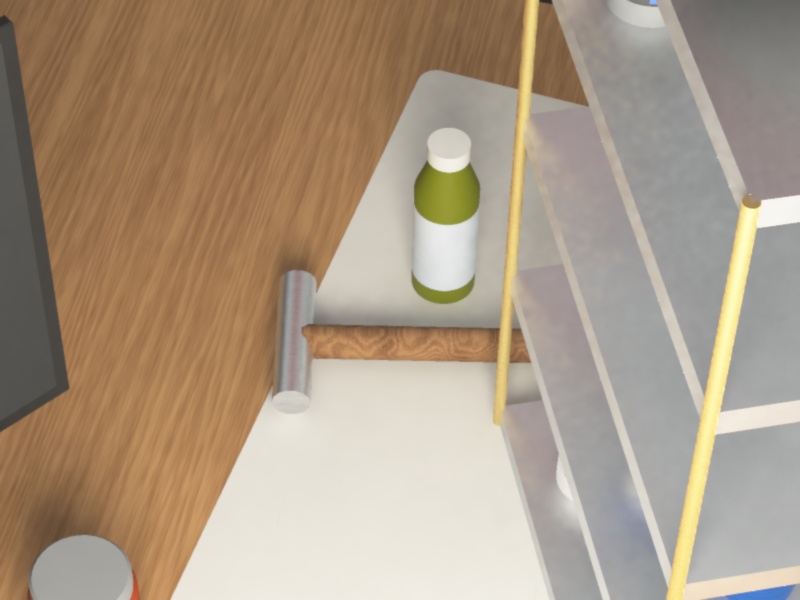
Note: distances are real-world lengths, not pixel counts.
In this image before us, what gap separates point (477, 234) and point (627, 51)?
453 millimetres

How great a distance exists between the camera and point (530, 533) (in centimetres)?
154.5

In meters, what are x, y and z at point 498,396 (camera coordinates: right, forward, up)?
(0.068, 1.578, -0.066)

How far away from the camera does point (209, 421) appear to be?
160.3cm

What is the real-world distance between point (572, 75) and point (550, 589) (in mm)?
495

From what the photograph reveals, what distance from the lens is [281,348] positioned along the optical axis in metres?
1.61

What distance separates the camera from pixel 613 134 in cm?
116.6

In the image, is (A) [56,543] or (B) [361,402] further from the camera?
(B) [361,402]

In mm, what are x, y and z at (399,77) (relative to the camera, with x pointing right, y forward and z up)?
(0, 1826, 177)

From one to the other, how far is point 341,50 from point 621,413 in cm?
68.8

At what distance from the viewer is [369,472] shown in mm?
1576

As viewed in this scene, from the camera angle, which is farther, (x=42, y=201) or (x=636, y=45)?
(x=42, y=201)

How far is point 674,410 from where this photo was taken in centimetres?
123.3

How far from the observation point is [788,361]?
42.21 inches

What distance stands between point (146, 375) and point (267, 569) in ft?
0.61

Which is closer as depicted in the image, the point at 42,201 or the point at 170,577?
the point at 170,577

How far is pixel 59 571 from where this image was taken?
1.41m

